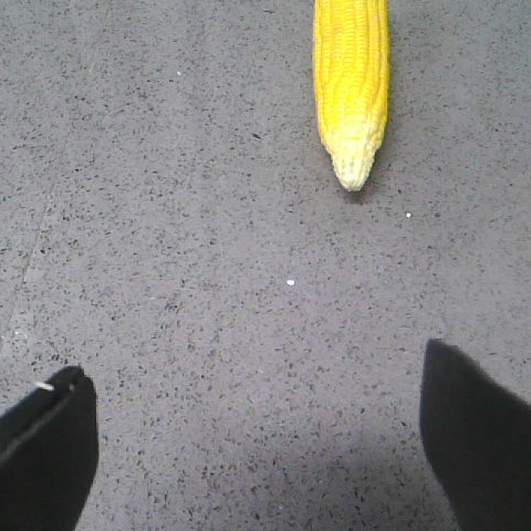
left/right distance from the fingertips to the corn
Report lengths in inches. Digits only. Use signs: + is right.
2.2
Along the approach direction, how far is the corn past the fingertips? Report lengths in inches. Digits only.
10.2
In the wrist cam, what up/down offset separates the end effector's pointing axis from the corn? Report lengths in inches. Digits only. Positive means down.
-2.6
